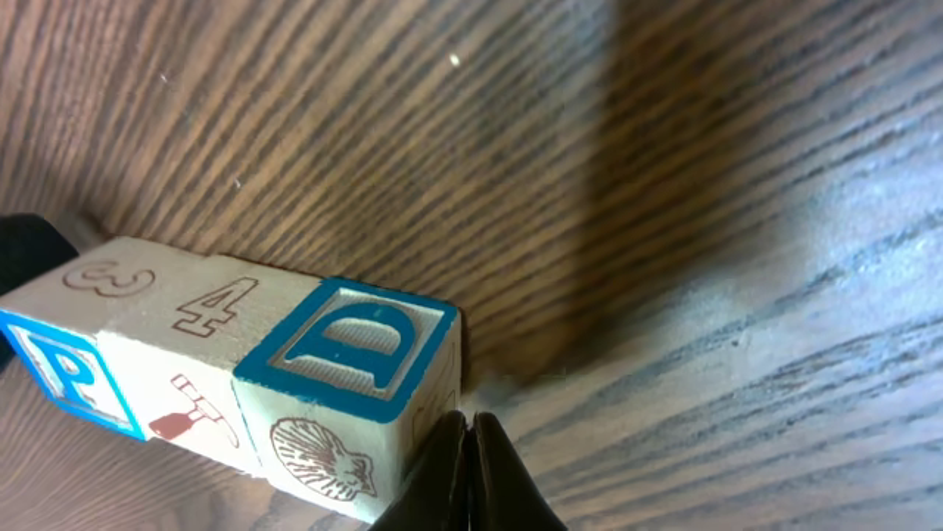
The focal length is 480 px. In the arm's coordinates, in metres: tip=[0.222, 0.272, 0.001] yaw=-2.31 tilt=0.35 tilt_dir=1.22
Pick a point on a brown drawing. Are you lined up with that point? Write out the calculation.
Brown drawing: at (332, 469)
Spot straight below the gripper: (482, 399)
Offset right in the image ≈ -0.018 m
Offset up in the image ≈ 0.006 m (measured parallel to the ground, though from here the point appears below the landing spot)
Image right, in the arm's axes = (cos(yaw), sin(yaw)) = (cos(-2.31), sin(-2.31)) = (-0.674, -0.739)
Image up, in the arm's axes = (-sin(yaw), cos(yaw)) = (0.739, -0.674)
Move = offset right × image right + offset up × image up = -0.018 × (-0.674, -0.739) + 0.006 × (0.739, -0.674) = (0.017, 0.009) m
Goal = tip + move = (0.222, 0.272) + (0.017, 0.009) = (0.239, 0.281) m
Distance to move = √(0.017² + 0.009²) = 0.019 m
Lined up (within 0.02 m)? 0.019 < 0.02, so yes
